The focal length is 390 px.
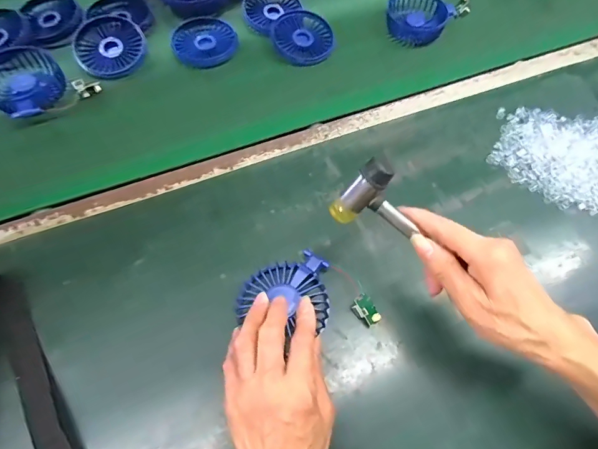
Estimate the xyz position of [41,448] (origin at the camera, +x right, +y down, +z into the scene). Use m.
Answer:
(-0.201, 0.179, 0.334)

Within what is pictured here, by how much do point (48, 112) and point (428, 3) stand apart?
20.64 inches

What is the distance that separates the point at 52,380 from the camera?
36.7 centimetres

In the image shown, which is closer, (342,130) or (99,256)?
(99,256)

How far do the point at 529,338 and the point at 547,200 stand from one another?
251 millimetres

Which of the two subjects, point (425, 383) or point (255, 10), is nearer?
point (425, 383)

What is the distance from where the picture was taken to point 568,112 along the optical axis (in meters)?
0.473

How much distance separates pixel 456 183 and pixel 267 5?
0.382 meters

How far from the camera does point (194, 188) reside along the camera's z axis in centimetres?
45.3

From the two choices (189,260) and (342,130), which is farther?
(342,130)

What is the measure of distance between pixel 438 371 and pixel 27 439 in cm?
35.6

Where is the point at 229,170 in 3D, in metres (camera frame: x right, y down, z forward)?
(-0.076, -0.062, 0.462)

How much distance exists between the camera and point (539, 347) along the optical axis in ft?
0.793

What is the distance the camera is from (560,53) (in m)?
0.525

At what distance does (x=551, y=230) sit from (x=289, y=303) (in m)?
0.309

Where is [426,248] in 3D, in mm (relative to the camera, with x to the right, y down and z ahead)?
(100, 19, 289)

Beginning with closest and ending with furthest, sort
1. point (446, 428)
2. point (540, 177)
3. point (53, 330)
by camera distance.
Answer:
point (446, 428) → point (53, 330) → point (540, 177)

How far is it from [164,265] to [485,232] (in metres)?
0.343

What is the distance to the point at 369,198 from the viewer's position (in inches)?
11.92

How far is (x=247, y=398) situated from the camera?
30.0cm

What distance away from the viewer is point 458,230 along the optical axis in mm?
275

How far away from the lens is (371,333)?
1.219ft

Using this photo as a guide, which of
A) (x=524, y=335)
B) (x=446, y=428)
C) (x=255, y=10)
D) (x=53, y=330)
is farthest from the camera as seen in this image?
(x=255, y=10)
